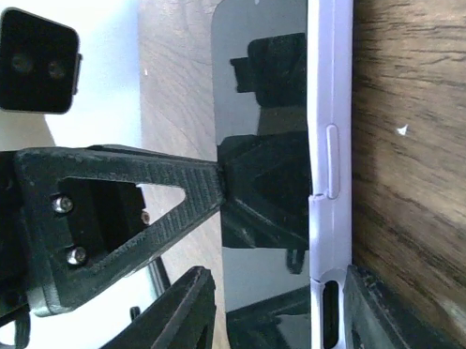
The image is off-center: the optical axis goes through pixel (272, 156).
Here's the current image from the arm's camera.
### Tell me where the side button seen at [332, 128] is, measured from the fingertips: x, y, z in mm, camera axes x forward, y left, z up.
(-7, -13, 41)

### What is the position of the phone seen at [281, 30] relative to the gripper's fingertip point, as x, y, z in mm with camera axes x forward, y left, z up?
(4, -1, 69)

